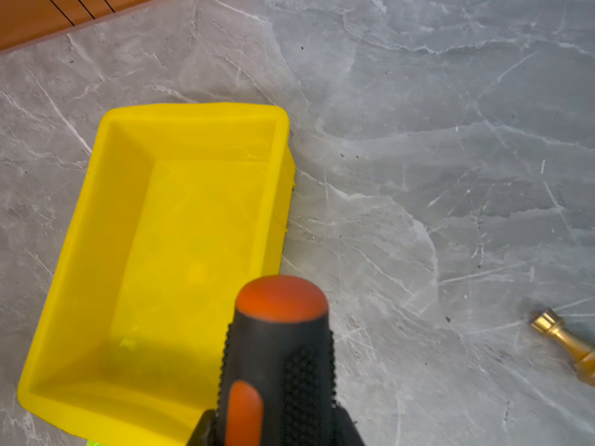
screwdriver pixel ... (279, 360)
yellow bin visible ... YES.
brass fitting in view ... YES.
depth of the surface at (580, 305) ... 10 in.
